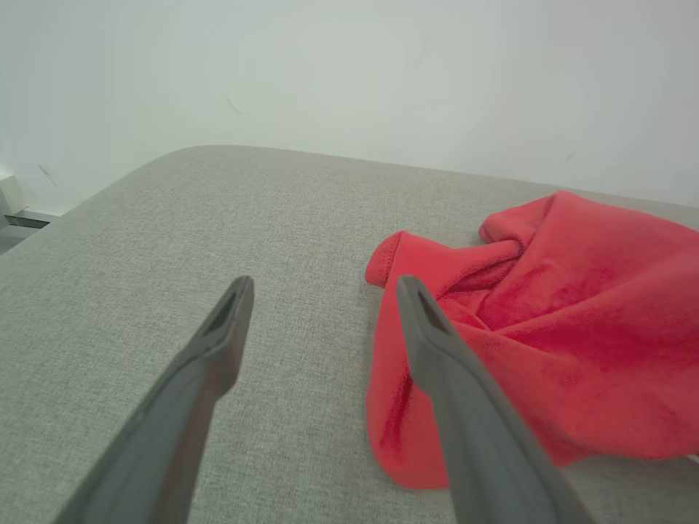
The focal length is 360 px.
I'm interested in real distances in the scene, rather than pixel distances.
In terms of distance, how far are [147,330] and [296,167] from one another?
0.879 ft

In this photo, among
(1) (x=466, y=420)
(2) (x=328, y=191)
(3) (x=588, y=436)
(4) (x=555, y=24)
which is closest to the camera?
(1) (x=466, y=420)

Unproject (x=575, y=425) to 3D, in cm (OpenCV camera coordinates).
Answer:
(10.0, 7.3, 15.8)

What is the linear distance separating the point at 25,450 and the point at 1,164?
2.854 feet

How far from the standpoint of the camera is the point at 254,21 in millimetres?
533

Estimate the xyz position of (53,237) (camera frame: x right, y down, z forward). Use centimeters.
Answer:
(-25.8, -2.2, 28.2)

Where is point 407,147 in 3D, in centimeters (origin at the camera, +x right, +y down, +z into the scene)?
(9.6, -19.3, 60.9)

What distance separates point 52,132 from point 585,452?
0.918 m

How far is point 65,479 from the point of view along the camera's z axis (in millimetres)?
142

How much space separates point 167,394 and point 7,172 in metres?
0.984

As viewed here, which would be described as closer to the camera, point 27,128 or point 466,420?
point 466,420

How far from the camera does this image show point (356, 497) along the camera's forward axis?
152 millimetres

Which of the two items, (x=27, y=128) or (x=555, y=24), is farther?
(x=27, y=128)

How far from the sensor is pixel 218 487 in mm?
148

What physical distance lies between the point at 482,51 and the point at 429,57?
0.075 metres

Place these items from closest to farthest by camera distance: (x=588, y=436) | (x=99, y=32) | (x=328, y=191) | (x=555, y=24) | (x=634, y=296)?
(x=588, y=436), (x=634, y=296), (x=328, y=191), (x=555, y=24), (x=99, y=32)

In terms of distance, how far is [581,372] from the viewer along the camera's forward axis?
174mm

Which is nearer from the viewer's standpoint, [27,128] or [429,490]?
[429,490]

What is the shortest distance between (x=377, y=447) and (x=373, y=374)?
0.035 metres

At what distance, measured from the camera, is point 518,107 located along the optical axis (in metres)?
0.564

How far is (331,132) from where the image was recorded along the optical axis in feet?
1.992

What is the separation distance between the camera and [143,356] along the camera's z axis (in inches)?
7.45

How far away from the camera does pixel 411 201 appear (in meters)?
0.348
